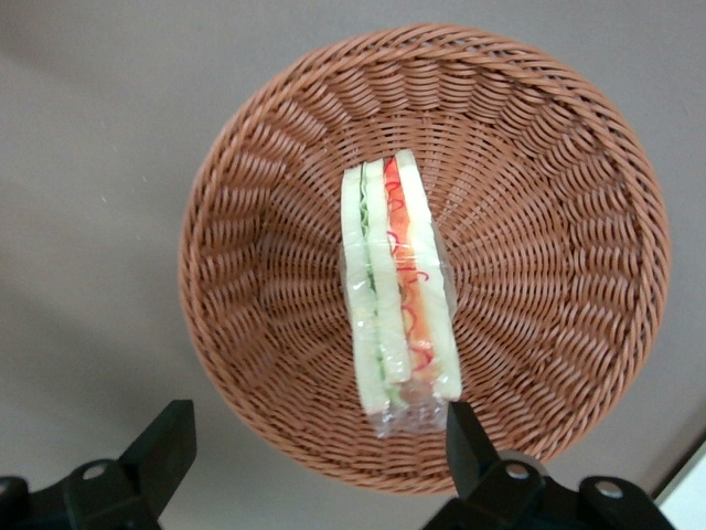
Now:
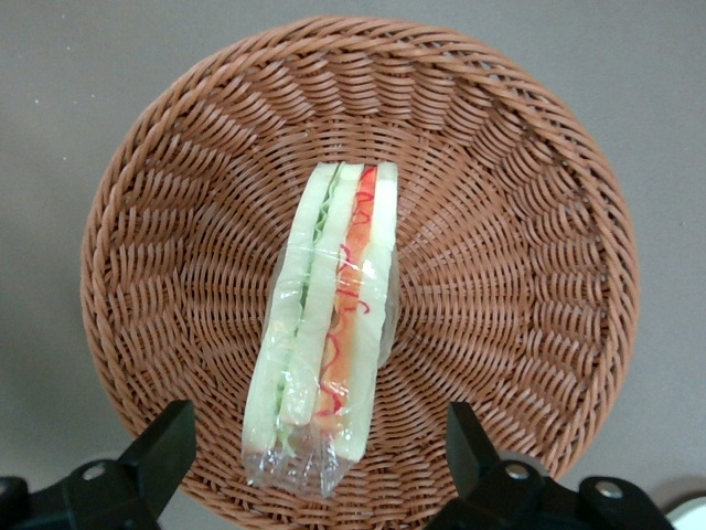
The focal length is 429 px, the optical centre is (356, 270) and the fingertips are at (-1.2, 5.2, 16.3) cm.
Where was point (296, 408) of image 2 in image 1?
[397, 369]
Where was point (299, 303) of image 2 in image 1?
[370, 289]
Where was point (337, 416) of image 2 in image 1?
[431, 367]
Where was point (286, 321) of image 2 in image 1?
[365, 306]
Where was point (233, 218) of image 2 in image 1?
[288, 239]
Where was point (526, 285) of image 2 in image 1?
[556, 213]
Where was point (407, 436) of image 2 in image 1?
[493, 377]
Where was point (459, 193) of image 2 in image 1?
[471, 155]
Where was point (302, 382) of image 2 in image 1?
[395, 348]
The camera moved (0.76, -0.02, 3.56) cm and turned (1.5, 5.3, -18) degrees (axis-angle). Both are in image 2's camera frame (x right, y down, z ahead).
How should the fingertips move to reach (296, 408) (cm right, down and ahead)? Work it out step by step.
Match in image 1: (397, 369)
Lens distortion: small
Without the rotation = (397, 369) rotated by (-1.5, -5.3, 18) degrees = (323, 382)
Shift in x = 323 - 296 = 27 px
Pixels from centre = 323 - 356 = -33 px
Depth = (focal length * move right - pixels from centre * move ahead) / shift = (429 * 0.76 - (-33) * 3.56) / 27 = (326.04 - (-117.48)) / 27 = 443.52 / 27 = 16.4 cm
Right of the camera = (x - centre x) * depth / focal length = (296 - 356) * 16.4 / 429 = -2.3 cm
Down from the camera = (y - centre y) * depth / focal length = (408 - 270) * 16.4 / 429 = 5.3 cm
From the fingertips = (right, down, depth) - fingertips = (-2.3, 5.3, 16.4) - (-1.2, 5.2, 16.3) = (-1.1, 0.1, 0.1) cm
Would the fingertips close on that exact spot? yes
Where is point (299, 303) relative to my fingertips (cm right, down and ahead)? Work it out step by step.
Match in image 1: (370, 289)
Lens distortion: small
Without the rotation = (370, 289) rotated by (-1.5, -5.3, 18) degrees = (323, 297)
Shift in x = 323 - 299 = 24 px
Pixels from centre = 323 - 356 = -33 px
Depth = (focal length * move right - pixels from centre * move ahead) / shift = (429 * 0.76 - (-33) * 3.56) / 24 = (326.04 - (-117.48)) / 24 = 443.52 / 24 = 18.5 cm
Right of the camera = (x - centre x) * depth / focal length = (299 - 356) * 18.5 / 429 = -2.5 cm
Down from the camera = (y - centre y) * depth / focal length = (303 - 270) * 18.5 / 429 = 1.4 cm
From the fingertips = (right, down, depth) - fingertips = (-2.5, 1.4, 18.5) - (-1.2, 5.2, 16.3) = (-1.3, -3.8, 2.2) cm
Would the fingertips close on that exact spot? no
